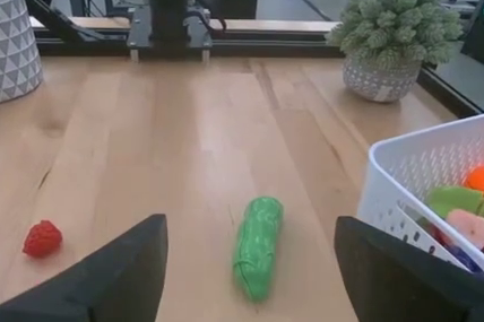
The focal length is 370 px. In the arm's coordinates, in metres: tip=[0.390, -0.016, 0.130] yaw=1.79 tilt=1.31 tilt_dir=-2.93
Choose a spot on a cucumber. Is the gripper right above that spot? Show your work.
Cucumber: pixel (257, 245)
Spot straight below the gripper: below the image
Offset right in the image ≈ 0.020 m
Offset up in the image ≈ 0.103 m
Image right, in the arm's axes = (cos(yaw), sin(yaw)) = (cos(1.79), sin(1.79)) = (-0.217, 0.976)
Image up, in the arm's axes = (-sin(yaw), cos(yaw)) = (-0.976, -0.217)
Move = offset right × image right + offset up × image up = 0.020 × (-0.217, 0.976) + 0.103 × (-0.976, -0.217) = (-0.105, -0.003) m
Goal = tip + move = (0.390, -0.016) + (-0.105, -0.003) = (0.285, -0.019) m
Length of the move = √((-0.105)² + (-0.003)²) = 0.105 m
Lined up (within 0.02 m)? 0.105 ≥ 0.02, so no
